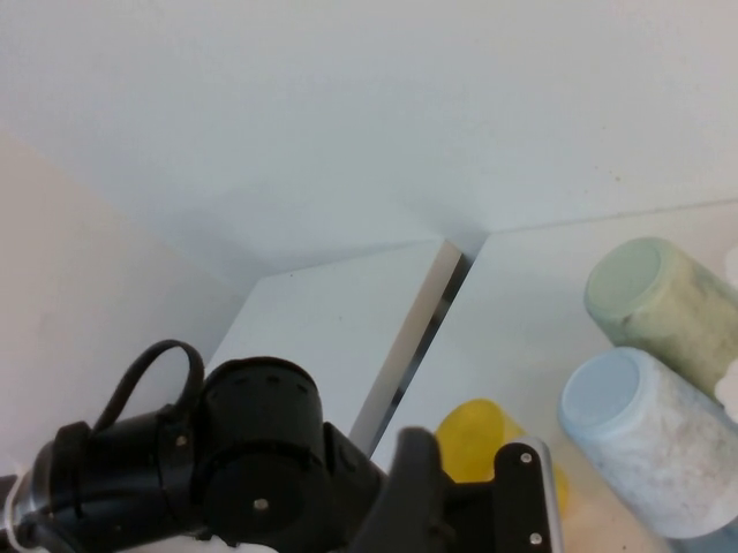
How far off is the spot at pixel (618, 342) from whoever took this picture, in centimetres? 38.8 cm.
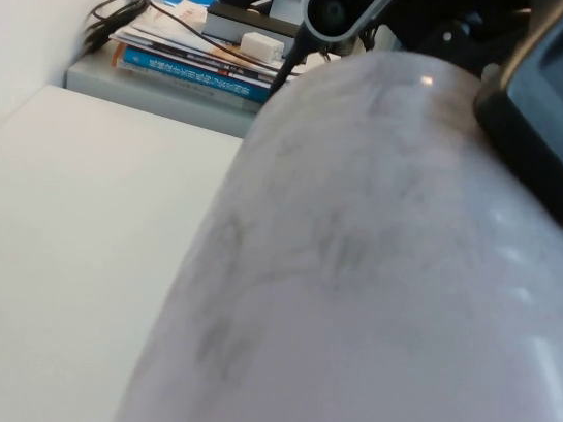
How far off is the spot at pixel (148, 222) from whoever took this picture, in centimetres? 68.5 cm.
